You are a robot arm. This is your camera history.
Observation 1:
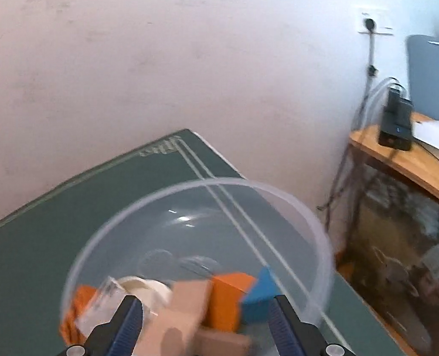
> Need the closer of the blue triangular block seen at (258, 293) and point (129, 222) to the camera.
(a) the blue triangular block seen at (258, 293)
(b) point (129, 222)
a
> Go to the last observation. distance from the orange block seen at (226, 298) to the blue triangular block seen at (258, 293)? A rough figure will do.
1 inch
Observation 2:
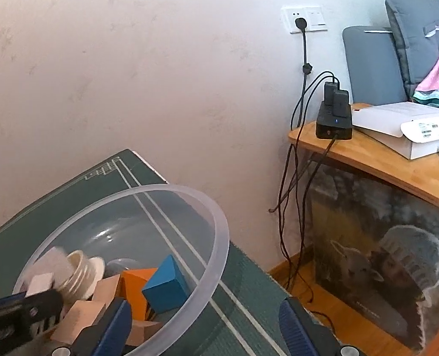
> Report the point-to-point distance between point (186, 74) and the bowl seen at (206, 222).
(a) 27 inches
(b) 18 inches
b
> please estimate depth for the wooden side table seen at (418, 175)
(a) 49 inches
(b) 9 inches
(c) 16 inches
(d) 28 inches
c
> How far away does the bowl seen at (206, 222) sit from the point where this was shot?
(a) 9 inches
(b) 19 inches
a
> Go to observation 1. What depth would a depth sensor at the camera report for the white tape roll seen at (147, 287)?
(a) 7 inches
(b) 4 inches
a
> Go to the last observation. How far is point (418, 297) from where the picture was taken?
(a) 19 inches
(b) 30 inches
a
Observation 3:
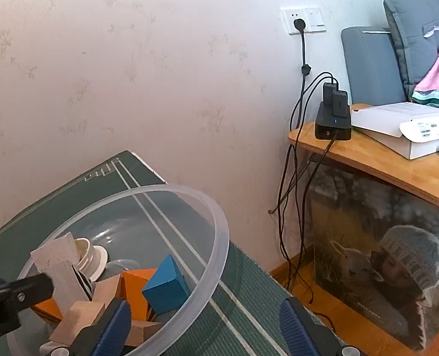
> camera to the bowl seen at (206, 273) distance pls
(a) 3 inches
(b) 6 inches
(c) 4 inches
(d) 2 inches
b
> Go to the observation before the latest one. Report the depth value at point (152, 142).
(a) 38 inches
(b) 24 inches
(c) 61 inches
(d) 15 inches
b
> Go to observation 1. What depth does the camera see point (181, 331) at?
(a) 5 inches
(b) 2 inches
a
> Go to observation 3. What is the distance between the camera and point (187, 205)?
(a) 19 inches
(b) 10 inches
b
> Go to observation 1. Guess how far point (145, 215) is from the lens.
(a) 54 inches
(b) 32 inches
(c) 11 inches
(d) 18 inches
c
